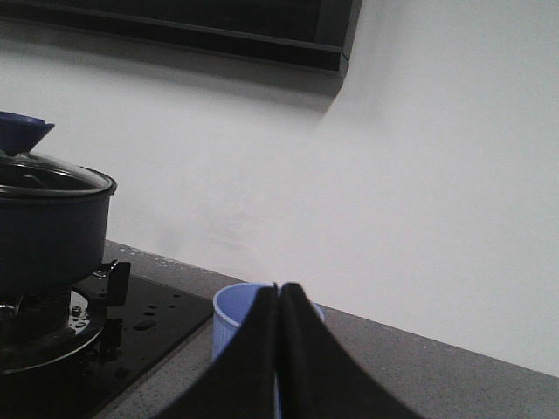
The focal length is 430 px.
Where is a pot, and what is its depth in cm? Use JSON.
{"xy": [53, 200], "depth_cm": 33.6}
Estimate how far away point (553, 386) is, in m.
0.516
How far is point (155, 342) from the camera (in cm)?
42.4
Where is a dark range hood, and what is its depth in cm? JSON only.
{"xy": [307, 34], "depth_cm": 48.9}
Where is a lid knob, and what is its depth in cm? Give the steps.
Location: (22, 131)
Opposite edges: (21, 151), (27, 116)
Apparent size = sqrt((27 - 21)**2 + (151 - 116)**2) = 36 px
True size ~ 3.1 cm
Distance from the camera = focal length * true size / apparent size = 430 * 3.1 / 36 = 37.0 cm
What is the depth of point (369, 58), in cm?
53.8
